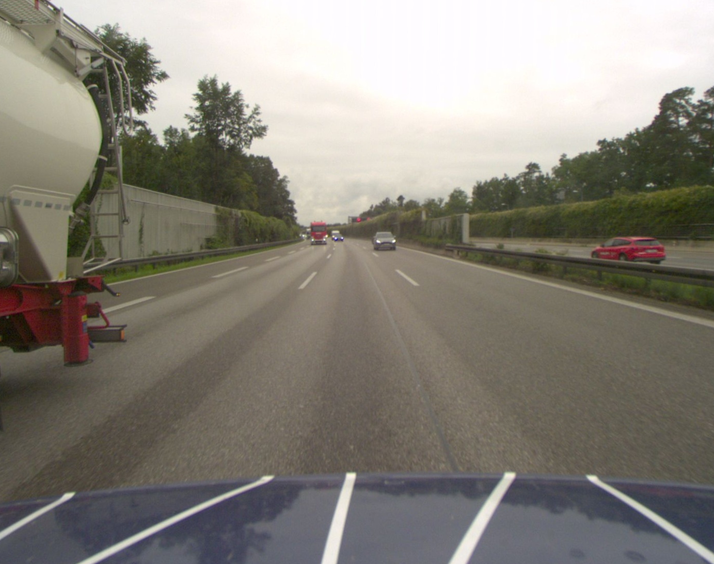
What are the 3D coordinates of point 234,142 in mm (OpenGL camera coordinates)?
(-18522, 21230, -69080)

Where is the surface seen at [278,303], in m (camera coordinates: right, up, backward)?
(-1.97, -0.49, -11.72)

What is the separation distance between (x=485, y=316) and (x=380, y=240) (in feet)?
116

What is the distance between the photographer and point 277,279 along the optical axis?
17.9 meters

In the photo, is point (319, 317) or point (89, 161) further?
point (319, 317)

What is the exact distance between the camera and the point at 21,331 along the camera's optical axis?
4561 mm

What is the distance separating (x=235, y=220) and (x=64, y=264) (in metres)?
44.2

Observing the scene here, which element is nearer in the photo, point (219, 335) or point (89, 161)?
point (89, 161)

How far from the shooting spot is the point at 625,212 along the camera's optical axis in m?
46.1

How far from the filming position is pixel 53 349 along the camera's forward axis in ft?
15.5

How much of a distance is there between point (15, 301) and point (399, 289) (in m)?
11.0

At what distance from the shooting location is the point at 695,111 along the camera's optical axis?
224ft

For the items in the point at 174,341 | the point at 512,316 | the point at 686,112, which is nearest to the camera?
the point at 174,341

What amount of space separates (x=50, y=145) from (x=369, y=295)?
9.51 metres

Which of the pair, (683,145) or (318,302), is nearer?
(318,302)

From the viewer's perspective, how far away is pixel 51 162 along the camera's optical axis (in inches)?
155

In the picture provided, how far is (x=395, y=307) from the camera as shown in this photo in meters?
10.7

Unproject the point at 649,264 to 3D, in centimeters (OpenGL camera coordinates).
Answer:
(1369, 89, -2221)

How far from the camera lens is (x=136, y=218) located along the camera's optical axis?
25.1 m

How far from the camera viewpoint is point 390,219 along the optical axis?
73.2 metres

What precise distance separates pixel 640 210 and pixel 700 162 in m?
43.8

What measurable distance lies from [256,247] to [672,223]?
38685 millimetres

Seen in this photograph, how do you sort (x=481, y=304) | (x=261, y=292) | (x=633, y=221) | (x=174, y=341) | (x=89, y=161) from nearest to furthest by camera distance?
(x=89, y=161), (x=174, y=341), (x=481, y=304), (x=261, y=292), (x=633, y=221)
